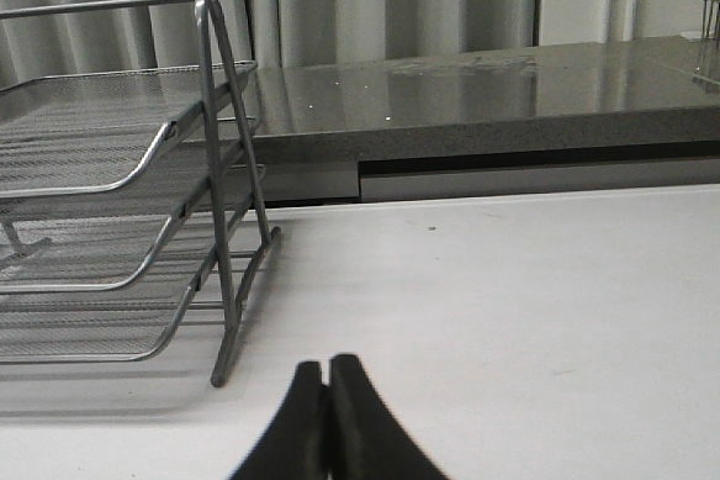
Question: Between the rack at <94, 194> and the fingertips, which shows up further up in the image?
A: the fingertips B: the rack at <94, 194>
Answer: B

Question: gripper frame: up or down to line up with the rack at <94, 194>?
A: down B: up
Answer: A

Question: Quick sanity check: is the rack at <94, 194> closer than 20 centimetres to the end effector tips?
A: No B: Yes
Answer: A

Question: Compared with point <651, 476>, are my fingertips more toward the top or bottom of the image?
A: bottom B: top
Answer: B

